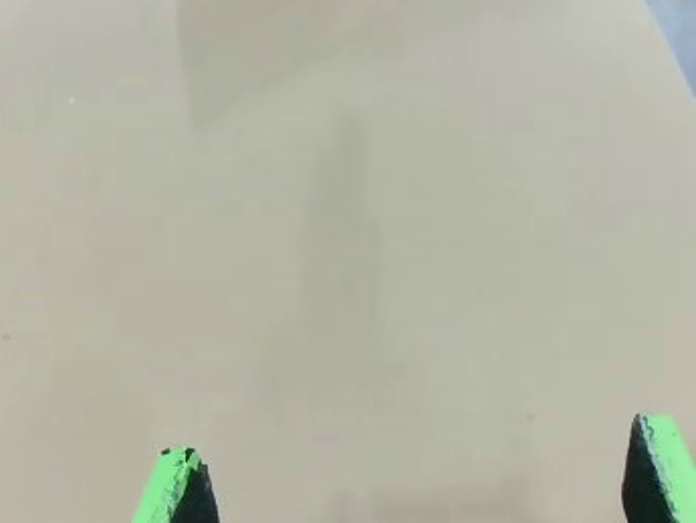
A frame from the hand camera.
Would you say the surface at (676,402) lies more than 690 millimetres from where the camera is?
a: Yes b: No
b
What distance separates the surface at (513,360) from the camera?
a: 696 millimetres b: 308 millimetres c: 463 millimetres
c
So how far away from us is the surface at (491,89) in this picture?
a: 269 millimetres b: 538 millimetres c: 190 millimetres d: 380 millimetres
b
What distance is the surface at (507,279) from the camera at?
a: 791 millimetres b: 1296 millimetres c: 483 millimetres
c
Depth to the surface at (224,275), please.
a: 1046 millimetres b: 230 millimetres c: 490 millimetres d: 2232 millimetres
c
What distance separates the surface at (652,366) from the camera?
a: 1683 millimetres b: 458 millimetres c: 239 millimetres d: 878 millimetres
b
How far does the camera sit from the surface at (406,370)?
a: 463 millimetres b: 970 millimetres
a
What is the direct line distance between the surface at (491,89) and the surface at (676,402)?
a: 378 millimetres b: 266 millimetres
b
